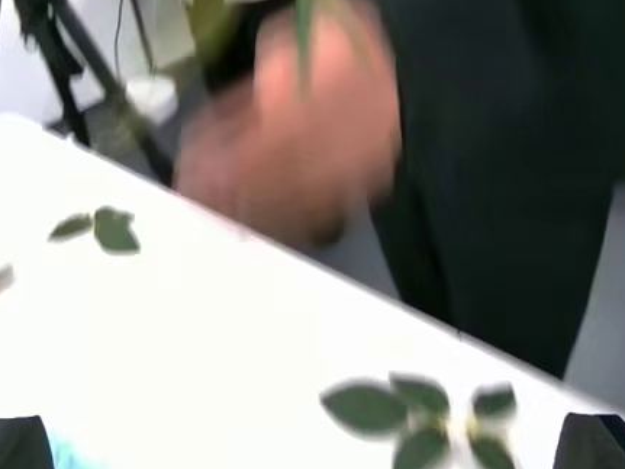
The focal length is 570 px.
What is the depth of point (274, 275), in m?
0.605
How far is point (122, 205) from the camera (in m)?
0.742
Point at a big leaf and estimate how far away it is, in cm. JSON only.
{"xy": [424, 397], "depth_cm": 46.4}
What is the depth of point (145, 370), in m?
0.524
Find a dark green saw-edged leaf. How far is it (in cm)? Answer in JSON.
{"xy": [370, 408], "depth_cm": 46.3}
